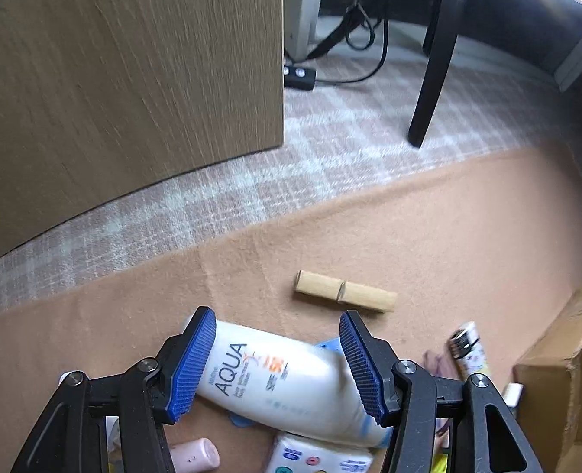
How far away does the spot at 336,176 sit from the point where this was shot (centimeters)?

18.8cm or so.

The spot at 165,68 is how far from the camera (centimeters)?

Roughly 10.7cm from the viewpoint.

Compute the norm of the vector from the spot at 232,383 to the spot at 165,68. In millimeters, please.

Just about 162mm.

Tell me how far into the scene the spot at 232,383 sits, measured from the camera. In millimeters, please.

Roughly 111mm from the viewpoint.

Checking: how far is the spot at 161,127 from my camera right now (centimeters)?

It's 13.7cm away.

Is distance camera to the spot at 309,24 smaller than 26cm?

yep

